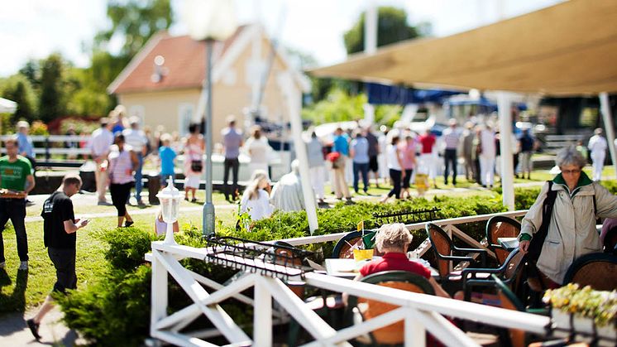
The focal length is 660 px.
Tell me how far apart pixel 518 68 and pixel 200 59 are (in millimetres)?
32583

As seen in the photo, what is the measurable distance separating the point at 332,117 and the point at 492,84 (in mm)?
32528

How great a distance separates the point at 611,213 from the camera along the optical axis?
572 centimetres

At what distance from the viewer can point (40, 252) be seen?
8867 mm

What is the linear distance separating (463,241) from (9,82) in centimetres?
3510

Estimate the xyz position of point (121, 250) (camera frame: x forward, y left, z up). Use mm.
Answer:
(6883, 1943, -798)

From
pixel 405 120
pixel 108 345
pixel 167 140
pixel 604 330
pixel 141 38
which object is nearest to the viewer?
pixel 604 330

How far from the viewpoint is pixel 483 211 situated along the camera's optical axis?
31.7 ft

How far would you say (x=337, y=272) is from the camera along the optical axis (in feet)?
18.3

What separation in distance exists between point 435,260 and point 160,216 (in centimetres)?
335

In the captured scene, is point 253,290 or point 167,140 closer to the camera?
point 253,290

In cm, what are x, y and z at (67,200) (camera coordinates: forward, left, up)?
(693, 252, -28)

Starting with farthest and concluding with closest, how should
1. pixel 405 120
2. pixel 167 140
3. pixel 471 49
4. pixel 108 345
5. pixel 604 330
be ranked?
pixel 405 120
pixel 167 140
pixel 471 49
pixel 108 345
pixel 604 330

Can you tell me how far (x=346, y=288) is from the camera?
451 cm

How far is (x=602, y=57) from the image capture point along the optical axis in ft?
27.5

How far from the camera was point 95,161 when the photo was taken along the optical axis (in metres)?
13.4

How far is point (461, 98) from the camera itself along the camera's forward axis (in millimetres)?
32688

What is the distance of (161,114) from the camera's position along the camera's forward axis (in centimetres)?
3969

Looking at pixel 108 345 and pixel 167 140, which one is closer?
pixel 108 345

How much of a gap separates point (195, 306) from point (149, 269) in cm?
92

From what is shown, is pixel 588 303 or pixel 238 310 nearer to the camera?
pixel 588 303

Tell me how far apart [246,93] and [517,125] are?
65.4 ft

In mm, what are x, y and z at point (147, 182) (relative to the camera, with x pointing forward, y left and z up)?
(12547, 3042, -172)
